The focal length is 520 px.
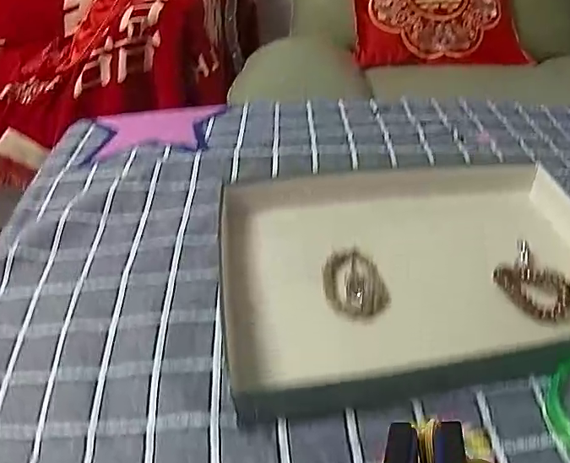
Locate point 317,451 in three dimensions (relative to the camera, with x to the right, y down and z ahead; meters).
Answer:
(0.014, 0.117, 0.261)

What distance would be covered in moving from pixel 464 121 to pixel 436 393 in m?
0.395

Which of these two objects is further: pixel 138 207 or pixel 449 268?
pixel 138 207

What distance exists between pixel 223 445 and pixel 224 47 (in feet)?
2.883

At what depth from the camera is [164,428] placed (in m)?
0.279

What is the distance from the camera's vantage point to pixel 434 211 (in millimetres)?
429

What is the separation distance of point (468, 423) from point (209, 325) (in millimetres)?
177

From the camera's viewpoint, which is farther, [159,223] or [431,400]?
[159,223]

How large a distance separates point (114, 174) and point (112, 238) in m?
0.105

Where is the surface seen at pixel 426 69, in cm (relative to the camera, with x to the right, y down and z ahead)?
(28.0, -34.9, 103.9)

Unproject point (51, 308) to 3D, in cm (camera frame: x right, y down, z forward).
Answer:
(-18.0, 5.0, 36.6)

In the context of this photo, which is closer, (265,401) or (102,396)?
(265,401)

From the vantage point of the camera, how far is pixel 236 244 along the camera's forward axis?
40.1 centimetres

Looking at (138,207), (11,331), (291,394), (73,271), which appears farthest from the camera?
(138,207)

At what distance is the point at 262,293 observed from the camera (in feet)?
1.180

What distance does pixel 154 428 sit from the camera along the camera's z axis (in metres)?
0.280

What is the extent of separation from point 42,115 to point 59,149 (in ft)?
1.650

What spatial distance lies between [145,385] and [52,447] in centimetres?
7.2

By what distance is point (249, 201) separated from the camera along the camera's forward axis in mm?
431

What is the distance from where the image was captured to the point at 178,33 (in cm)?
91.1

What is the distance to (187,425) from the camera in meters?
0.280

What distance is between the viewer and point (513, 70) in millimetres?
1017

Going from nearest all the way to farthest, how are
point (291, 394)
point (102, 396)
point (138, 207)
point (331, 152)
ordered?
point (291, 394) → point (102, 396) → point (138, 207) → point (331, 152)
